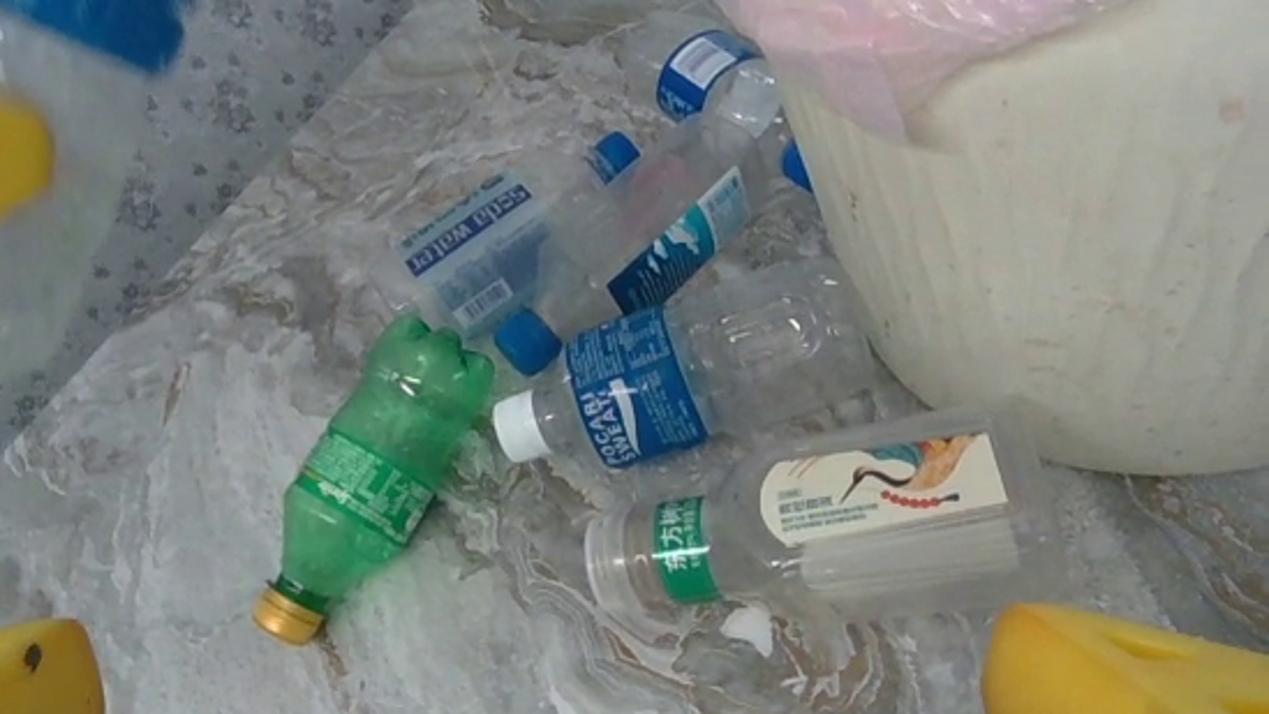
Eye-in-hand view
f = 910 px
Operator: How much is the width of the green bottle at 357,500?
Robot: approximately 5.9 cm
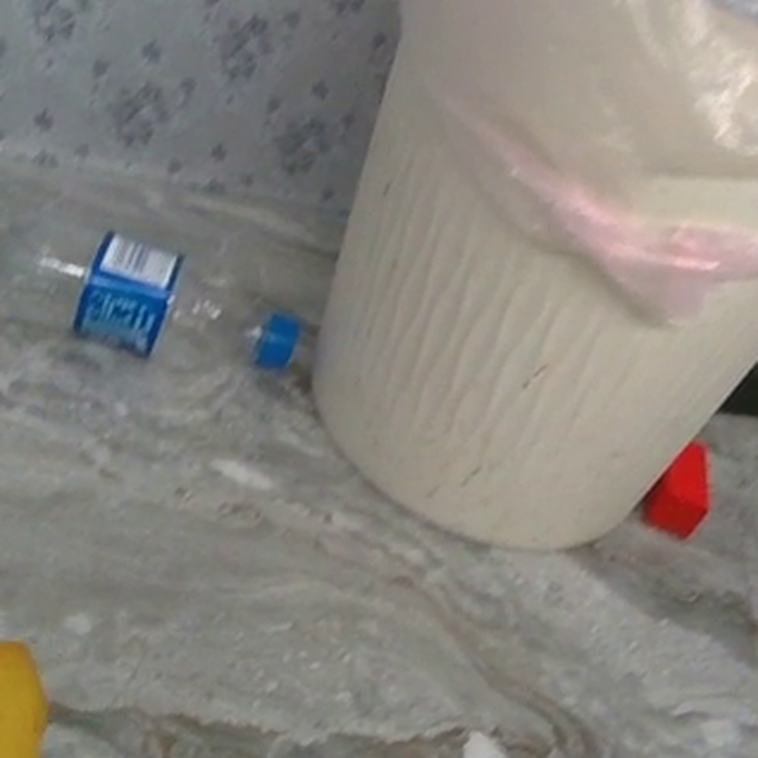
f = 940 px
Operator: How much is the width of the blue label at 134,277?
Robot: approximately 4.2 cm
